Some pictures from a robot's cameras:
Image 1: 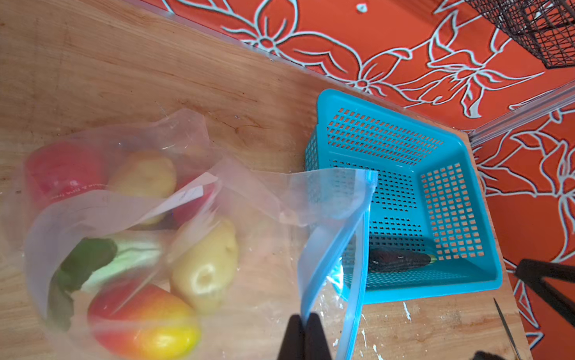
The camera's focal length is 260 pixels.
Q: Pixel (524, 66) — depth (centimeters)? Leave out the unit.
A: 54.5
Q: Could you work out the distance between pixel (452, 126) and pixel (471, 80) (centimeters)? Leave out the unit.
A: 19.4
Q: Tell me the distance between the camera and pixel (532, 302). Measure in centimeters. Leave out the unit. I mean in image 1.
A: 62.9
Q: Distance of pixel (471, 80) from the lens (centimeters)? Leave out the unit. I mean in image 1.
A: 58.3
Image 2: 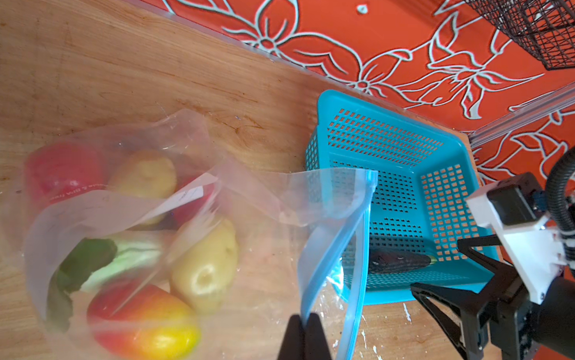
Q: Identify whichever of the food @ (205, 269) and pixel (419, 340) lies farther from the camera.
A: pixel (419, 340)
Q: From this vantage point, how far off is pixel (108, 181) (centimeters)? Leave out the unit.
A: 26.3
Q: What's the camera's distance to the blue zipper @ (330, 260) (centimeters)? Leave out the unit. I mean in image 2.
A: 10.5
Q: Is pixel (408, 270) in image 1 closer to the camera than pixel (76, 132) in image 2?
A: No.
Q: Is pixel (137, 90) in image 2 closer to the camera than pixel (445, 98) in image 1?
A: Yes.
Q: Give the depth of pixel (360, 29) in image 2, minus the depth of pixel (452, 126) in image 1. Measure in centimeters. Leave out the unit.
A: -28.8
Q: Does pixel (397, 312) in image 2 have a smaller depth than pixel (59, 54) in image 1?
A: No.
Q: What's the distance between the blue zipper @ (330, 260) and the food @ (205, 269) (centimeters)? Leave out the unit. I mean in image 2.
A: 16.2
